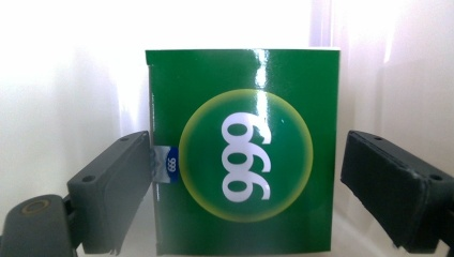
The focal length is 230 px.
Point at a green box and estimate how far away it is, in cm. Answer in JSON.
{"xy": [243, 107], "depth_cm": 7.9}
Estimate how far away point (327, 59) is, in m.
0.078
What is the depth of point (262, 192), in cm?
8.2
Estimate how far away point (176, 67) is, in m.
0.078
